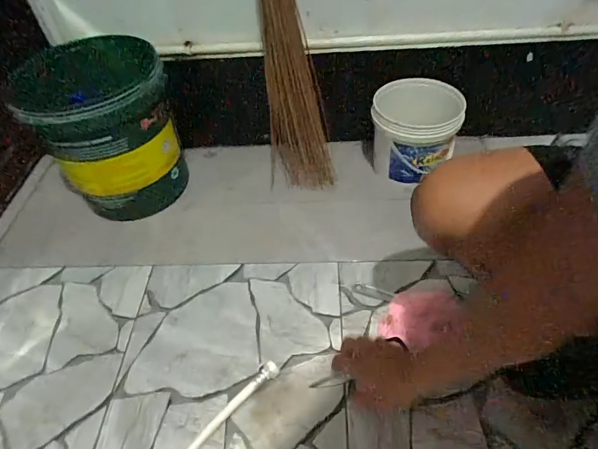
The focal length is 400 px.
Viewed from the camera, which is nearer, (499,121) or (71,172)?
(71,172)

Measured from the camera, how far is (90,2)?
3.224 feet

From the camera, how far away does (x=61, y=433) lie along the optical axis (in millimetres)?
652

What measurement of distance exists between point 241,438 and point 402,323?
33.8cm

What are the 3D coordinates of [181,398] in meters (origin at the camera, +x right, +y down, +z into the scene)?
(-0.200, 0.296, 0.676)

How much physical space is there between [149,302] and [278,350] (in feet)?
0.937

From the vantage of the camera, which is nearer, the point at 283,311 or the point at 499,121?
the point at 283,311

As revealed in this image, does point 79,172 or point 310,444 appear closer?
point 310,444

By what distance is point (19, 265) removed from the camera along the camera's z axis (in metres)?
0.868

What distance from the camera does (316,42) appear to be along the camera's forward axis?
2.974 ft

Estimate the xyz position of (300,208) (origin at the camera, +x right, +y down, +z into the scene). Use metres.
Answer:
(0.004, -0.039, 1.003)

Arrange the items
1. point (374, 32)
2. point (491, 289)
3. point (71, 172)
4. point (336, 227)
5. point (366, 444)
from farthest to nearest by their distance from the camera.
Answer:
point (336, 227) > point (374, 32) > point (71, 172) > point (491, 289) > point (366, 444)

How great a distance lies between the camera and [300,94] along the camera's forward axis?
38.41 inches

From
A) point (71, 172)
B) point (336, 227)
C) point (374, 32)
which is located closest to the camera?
point (71, 172)

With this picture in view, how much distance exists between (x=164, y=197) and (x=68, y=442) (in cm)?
54.0

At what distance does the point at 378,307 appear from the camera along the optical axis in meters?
0.767

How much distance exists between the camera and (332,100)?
100.3cm

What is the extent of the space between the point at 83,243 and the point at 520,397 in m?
0.929

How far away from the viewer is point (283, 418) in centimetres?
64.7

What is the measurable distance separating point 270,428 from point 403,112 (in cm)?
74.7

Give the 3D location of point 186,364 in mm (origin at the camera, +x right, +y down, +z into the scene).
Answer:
(-203, 251, 718)

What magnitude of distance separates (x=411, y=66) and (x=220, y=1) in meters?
0.532

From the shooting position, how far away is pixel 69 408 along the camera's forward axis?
677mm
